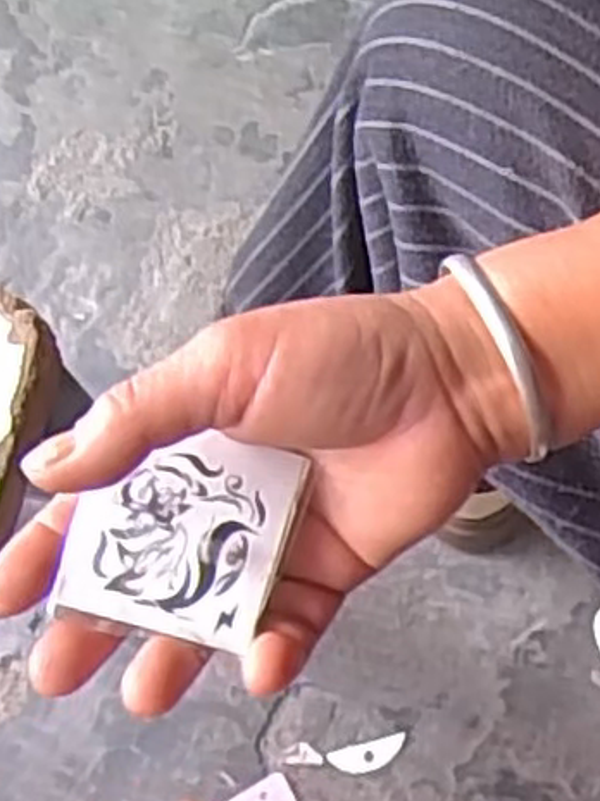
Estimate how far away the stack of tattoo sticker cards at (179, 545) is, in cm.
31.1
